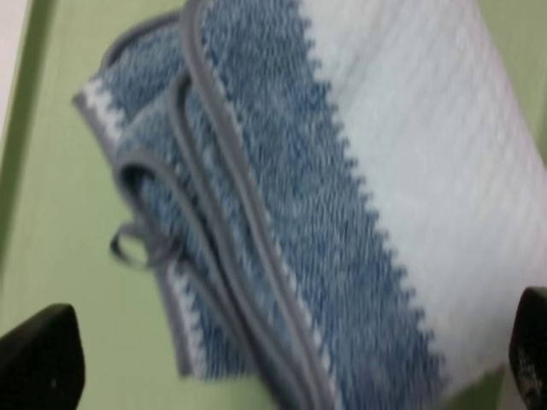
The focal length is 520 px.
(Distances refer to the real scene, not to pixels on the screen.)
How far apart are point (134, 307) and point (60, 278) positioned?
3.9cm

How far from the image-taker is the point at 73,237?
260mm

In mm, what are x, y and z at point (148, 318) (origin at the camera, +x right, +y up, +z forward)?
(-62, -58, 261)

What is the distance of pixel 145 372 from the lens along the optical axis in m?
0.261

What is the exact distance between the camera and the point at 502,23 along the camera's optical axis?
0.857ft

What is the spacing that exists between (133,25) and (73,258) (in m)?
0.119

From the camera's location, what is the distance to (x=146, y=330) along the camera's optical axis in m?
0.261

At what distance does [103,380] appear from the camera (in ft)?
0.855

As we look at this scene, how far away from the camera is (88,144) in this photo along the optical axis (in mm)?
260

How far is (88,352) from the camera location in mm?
261

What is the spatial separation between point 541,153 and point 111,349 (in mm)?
235

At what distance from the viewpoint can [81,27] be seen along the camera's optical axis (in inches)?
10.22

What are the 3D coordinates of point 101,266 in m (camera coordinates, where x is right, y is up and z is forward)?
(-0.085, -0.032, 0.260)

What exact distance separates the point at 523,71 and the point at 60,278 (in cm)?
25.2

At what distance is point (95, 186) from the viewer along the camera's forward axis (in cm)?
26.0

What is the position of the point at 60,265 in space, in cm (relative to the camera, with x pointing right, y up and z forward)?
(-10.5, -3.1, 26.0)

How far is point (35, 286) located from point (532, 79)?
0.877ft

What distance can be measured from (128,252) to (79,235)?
2.6cm
